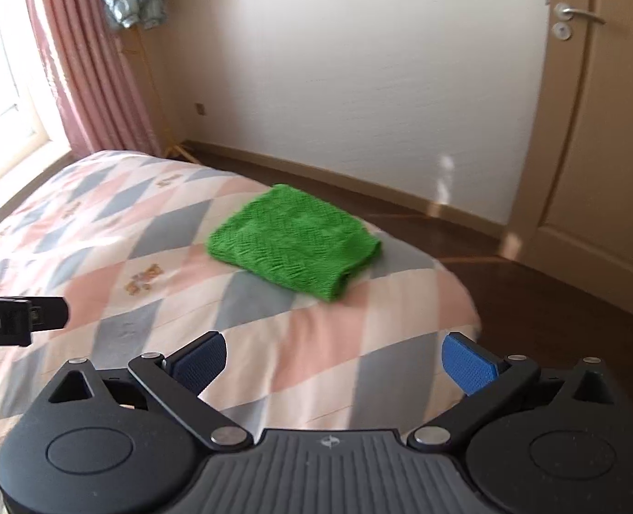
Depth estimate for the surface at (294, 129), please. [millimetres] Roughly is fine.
approximately 1732mm
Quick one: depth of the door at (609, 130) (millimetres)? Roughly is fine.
approximately 723mm
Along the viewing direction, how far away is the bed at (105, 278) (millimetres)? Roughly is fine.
approximately 641mm
